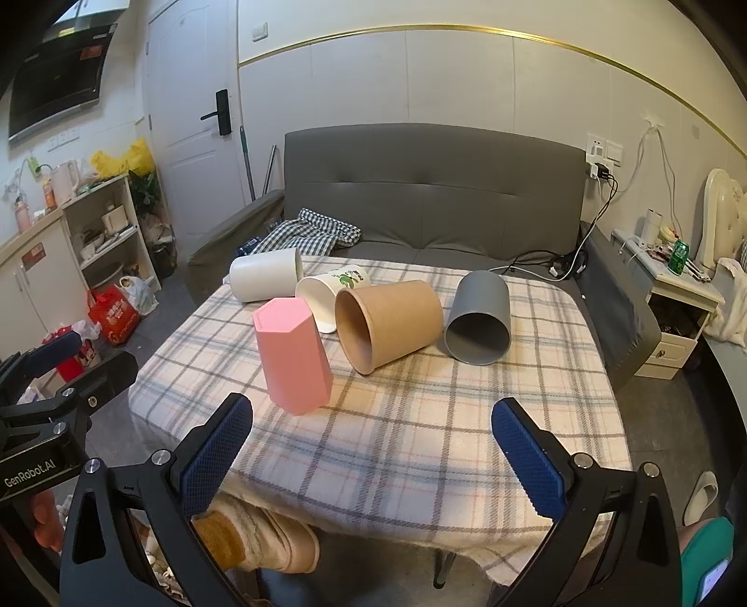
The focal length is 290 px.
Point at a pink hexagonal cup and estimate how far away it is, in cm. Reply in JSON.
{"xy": [293, 355], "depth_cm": 22.0}
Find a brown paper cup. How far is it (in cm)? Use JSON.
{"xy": [388, 322], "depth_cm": 25.4}
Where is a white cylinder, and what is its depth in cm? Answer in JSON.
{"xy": [265, 280], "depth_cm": 37.8}
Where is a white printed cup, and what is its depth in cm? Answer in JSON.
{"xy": [327, 299], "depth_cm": 33.4}
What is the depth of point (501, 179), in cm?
81.8
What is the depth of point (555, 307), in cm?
37.6
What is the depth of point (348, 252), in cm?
97.8
